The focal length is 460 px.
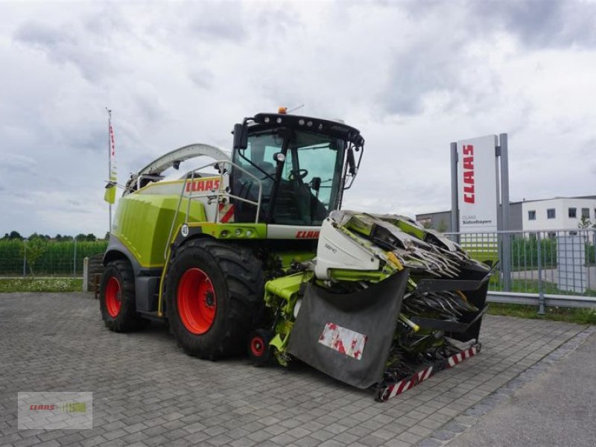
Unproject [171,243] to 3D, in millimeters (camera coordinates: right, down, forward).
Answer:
(-1699, 276, 6160)

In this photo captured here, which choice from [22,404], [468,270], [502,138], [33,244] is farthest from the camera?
[33,244]

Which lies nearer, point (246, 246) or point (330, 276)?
point (330, 276)

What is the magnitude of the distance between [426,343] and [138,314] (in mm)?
4333

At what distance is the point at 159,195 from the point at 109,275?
64.4 inches

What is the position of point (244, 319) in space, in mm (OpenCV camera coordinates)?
(-567, 1027, 4875)

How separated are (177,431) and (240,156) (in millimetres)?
3402

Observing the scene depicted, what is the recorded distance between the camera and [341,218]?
4.61 m

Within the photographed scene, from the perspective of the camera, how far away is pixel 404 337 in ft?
14.2

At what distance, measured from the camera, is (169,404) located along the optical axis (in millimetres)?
3797

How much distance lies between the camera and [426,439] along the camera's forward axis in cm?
313

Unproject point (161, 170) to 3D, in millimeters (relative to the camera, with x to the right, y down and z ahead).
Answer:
(-2457, -944, 8227)

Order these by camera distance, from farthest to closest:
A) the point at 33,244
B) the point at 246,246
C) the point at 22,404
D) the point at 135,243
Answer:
the point at 33,244
the point at 135,243
the point at 246,246
the point at 22,404

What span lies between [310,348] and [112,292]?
445 centimetres

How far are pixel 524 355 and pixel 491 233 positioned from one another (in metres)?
3.79

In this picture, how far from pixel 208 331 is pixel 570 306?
585cm

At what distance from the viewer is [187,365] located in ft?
16.6

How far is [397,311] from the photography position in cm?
375

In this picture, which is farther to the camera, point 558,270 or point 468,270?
point 558,270

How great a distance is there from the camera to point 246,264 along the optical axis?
16.4ft

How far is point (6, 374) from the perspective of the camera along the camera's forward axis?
4766 millimetres

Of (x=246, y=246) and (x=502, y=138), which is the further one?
(x=502, y=138)

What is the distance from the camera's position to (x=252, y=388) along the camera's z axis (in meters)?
4.21
